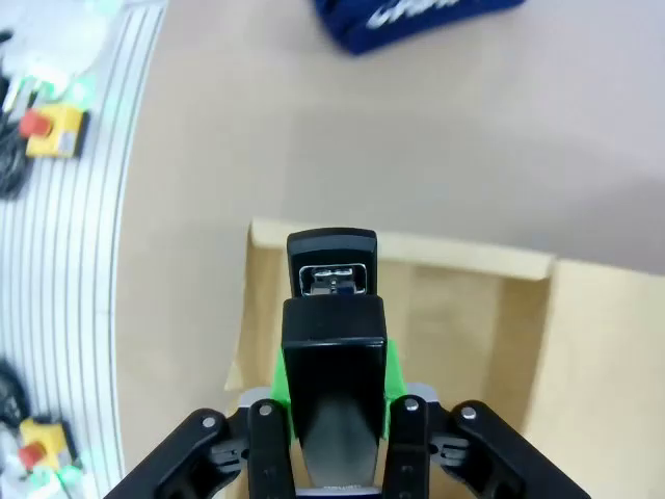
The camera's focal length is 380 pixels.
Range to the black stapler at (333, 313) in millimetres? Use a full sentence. The distance from the camera to the black stapler at (333, 313) is 104 mm.
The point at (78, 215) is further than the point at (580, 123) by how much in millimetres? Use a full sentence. From the viewpoint, the point at (78, 215) is farther than the point at (580, 123) by approximately 176 mm.
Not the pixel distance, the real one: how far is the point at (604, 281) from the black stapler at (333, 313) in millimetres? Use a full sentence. The actual distance between the point at (604, 281) and the black stapler at (333, 313) is close to 189 mm.
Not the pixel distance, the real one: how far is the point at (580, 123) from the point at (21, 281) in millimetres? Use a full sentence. The distance from the point at (580, 123) to the point at (21, 281) is 777 mm.
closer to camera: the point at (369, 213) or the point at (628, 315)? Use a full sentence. Between the point at (369, 213) and the point at (628, 315), the one that comes first in depth is the point at (628, 315).
